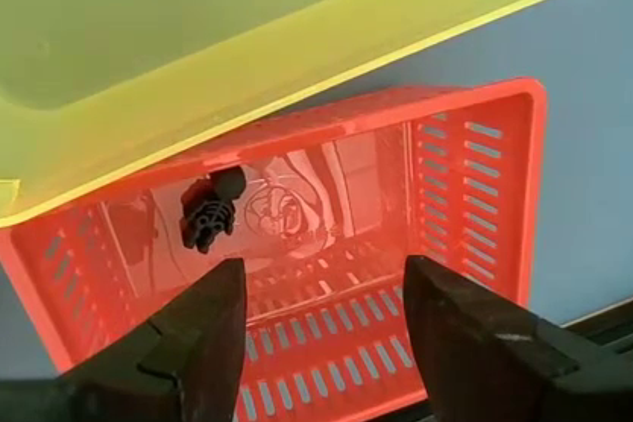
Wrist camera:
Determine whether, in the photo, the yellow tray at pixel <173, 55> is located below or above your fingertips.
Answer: above
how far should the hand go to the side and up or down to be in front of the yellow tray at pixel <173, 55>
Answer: 4.4 cm left, 4.5 cm up
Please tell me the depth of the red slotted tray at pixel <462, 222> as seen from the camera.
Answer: 18.8 cm
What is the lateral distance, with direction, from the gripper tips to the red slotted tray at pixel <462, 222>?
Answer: 6.0 cm right
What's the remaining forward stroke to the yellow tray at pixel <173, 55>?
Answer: 7.3 cm
